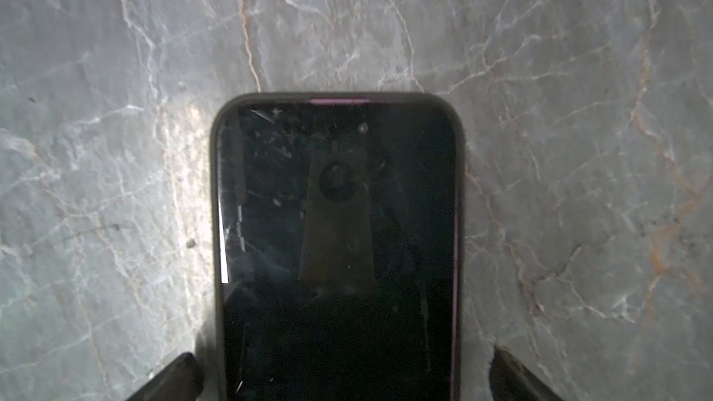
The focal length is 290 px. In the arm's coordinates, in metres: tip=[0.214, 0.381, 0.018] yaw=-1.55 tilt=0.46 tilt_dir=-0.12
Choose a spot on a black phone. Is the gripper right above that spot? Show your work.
Black phone: pixel (335, 174)
Spot straight below the gripper: (338, 371)
Offset right in the picture ≈ -0.001 m
Offset up in the picture ≈ 0.058 m
Picture right, in the arm's axes = (cos(yaw), sin(yaw)) = (cos(-1.55), sin(-1.55)) = (0.021, -1.000)
Picture up, in the arm's axes = (-sin(yaw), cos(yaw)) = (1.000, 0.021)
Move = offset right × picture right + offset up × picture up = -0.001 × (0.021, -1.000) + 0.058 × (1.000, 0.021) = (0.058, 0.002) m
Target = tip + move = (0.214, 0.381) + (0.058, 0.002) = (0.272, 0.383) m
Distance to move = √(0.058² + 0.002²) = 0.058 m
Lined up (within 0.02 m)? 0.058 ≥ 0.02, so no
